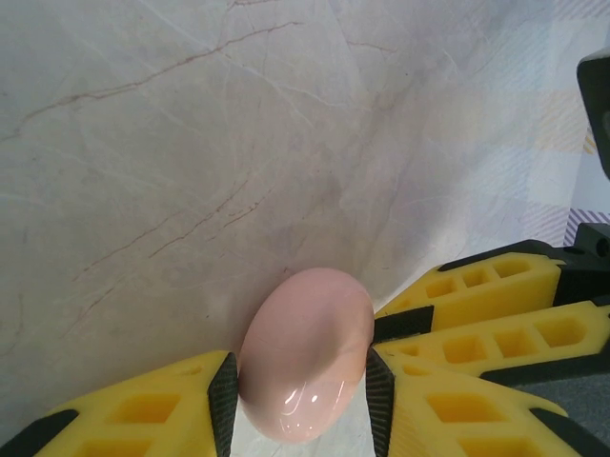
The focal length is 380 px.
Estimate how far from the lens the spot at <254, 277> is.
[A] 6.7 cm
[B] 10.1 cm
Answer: [B]
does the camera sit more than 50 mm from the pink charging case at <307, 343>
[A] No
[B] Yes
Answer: [B]
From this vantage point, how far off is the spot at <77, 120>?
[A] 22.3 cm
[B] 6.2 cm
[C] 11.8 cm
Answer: [B]
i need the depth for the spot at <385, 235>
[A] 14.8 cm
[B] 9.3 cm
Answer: [A]
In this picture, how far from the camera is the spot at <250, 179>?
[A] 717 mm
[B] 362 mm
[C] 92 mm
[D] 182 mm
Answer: [C]
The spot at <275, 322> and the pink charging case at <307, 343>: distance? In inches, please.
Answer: 0.4 in
